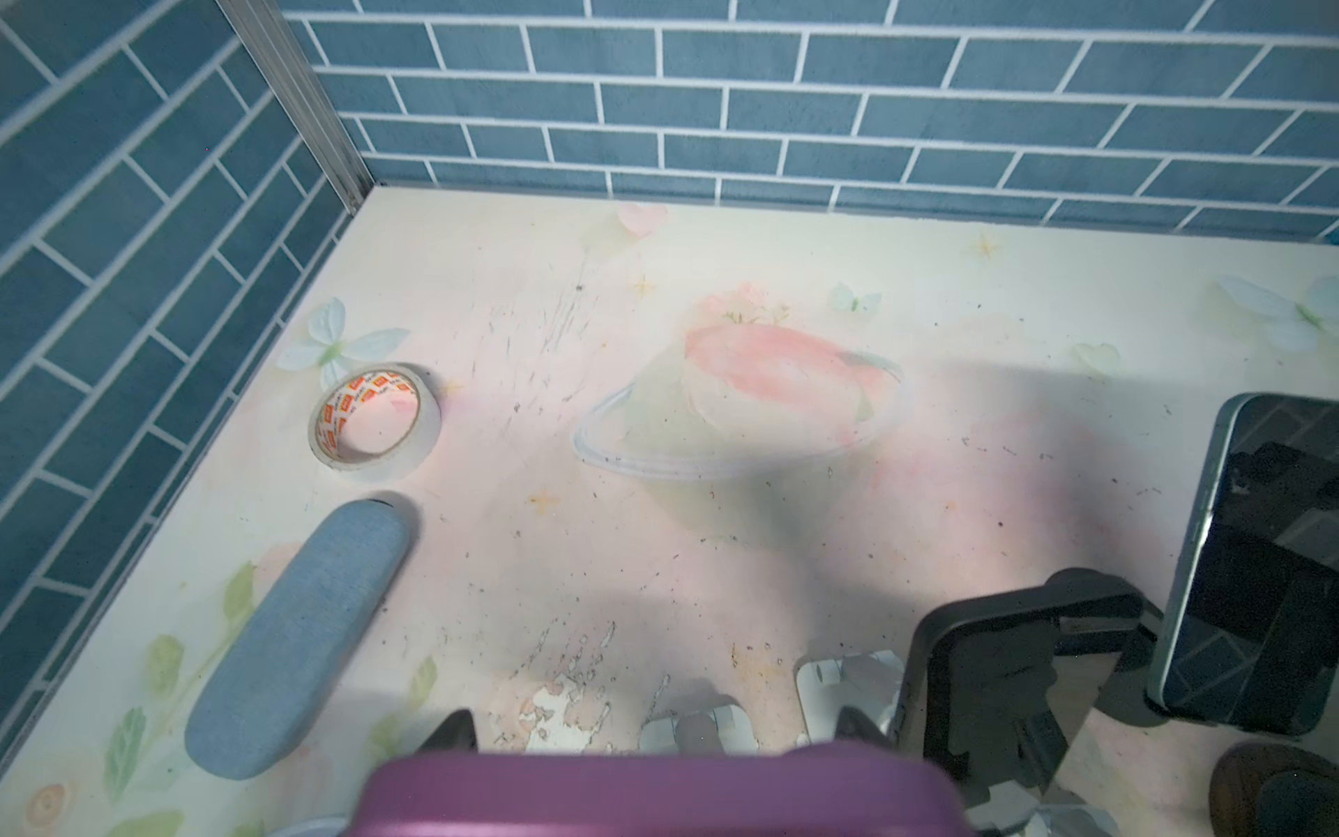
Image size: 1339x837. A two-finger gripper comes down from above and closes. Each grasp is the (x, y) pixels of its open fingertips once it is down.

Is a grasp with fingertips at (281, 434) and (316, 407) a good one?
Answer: No

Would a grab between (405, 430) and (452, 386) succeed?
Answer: Yes

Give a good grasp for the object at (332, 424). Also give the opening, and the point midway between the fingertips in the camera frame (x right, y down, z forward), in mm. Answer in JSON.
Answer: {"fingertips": [[320, 481], [356, 450]], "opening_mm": 32, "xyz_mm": [-247, 6, 372]}

